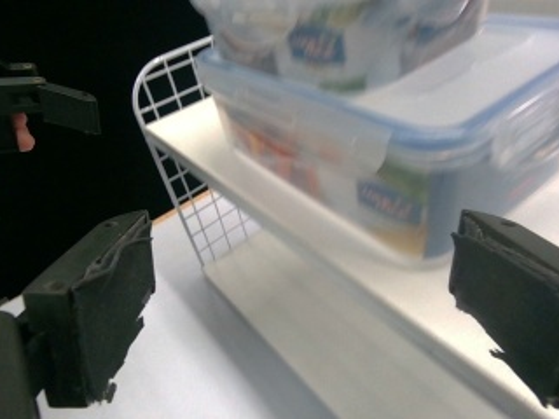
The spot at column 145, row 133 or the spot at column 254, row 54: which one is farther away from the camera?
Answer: the spot at column 145, row 133
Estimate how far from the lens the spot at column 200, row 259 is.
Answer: 46.0 cm
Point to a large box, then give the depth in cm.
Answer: column 427, row 157, 12.7 cm
